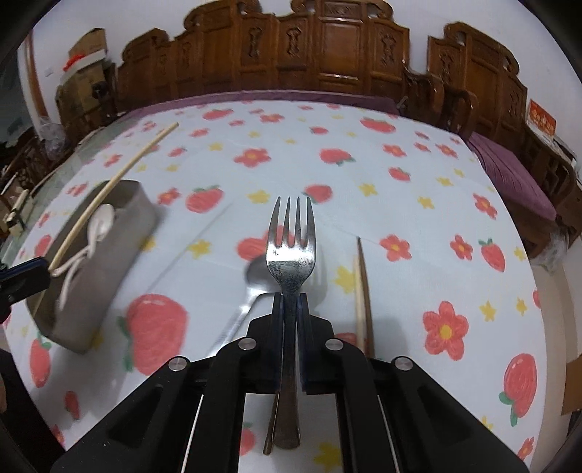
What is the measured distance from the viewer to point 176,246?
0.725 feet

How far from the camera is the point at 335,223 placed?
0.233 metres

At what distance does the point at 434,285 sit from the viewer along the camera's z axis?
0.601 ft

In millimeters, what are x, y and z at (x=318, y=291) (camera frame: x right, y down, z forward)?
(24, 39, 187)

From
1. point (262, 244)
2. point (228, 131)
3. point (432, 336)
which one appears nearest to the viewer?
point (432, 336)

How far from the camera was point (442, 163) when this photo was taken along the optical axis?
32.0cm

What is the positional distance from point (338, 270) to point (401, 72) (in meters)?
1.160

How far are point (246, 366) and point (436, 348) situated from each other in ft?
0.544

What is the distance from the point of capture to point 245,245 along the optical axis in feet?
0.720

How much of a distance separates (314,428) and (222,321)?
112mm

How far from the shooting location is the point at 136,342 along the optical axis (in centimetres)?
15.6

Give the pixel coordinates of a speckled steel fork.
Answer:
(290, 251)

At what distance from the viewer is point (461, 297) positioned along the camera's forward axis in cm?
17.2

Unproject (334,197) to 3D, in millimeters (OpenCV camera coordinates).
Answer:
(53, -57, 258)

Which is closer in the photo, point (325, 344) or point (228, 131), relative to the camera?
point (325, 344)

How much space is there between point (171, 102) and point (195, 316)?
1498 millimetres

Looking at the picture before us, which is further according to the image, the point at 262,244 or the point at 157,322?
the point at 262,244

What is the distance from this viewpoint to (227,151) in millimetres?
338
